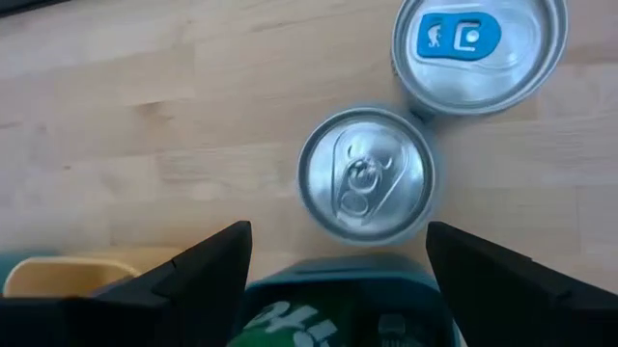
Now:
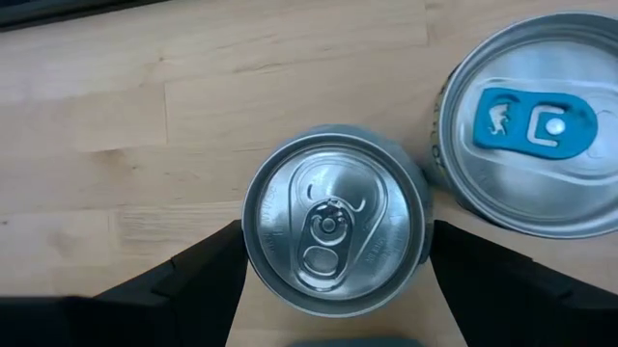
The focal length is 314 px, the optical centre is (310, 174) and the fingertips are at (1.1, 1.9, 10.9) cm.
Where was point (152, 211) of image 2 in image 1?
[187, 155]
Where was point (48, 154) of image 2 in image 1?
[99, 108]
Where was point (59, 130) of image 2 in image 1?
[107, 87]
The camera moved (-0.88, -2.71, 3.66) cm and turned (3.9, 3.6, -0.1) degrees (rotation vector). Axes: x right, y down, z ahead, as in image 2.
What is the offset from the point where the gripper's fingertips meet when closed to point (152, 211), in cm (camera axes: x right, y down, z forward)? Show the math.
Same point in image 1: (187, 155)
Lens distortion: small
With the camera's turn undone = (187, 155) rotated by (-3.9, -3.6, 0.1) degrees = (164, 176)
Disparity in y = 176 − 211 = -35 px
Pixels from centre = 176 − 174 = 2 px
Depth = (focal length × move down − pixels from centre × move ahead) ÷ disparity = (314 × (-2.71) − 2 × 3.66) ÷ (-35) = (-850.94 − 7.32) ÷ (-35) = -858.26 ÷ (-35) = 24.5 cm
Right of the camera ≈ -12.5 cm
Down from the camera ≈ 2.9 cm
From the fingertips = (right, down, depth) − fingertips = (-12.5, 2.9, 24.5) − (1.1, 1.9, 10.9) = (-13.6, 1.0, 13.6) cm
Would the fingertips close on that exact spot? no
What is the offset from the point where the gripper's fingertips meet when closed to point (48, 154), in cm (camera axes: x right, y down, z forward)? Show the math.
Same point in image 1: (99, 108)
Lens distortion: small
With the camera's turn undone = (99, 108) rotated by (-3.9, -3.6, 0.1) degrees = (72, 127)
Disparity in y = 127 − 154 = -27 px
Pixels from centre = 127 − 174 = -47 px
Depth = (focal length × move down − pixels from centre × move ahead) ÷ disparity = (314 × (-2.71) − (-47) × 3.66) ÷ (-27) = (-850.94 − (-172.02)) ÷ (-27) = -678.92 ÷ (-27) = 25.1 cm
Right of the camera ≈ -21.3 cm
Down from the camera ≈ -1.6 cm
From the fingertips = (right, down, depth) − fingertips = (-21.3, -1.6, 25.1) − (1.1, 1.9, 10.9) = (-22.4, -3.5, 14.2) cm
Would the fingertips close on that exact spot? no
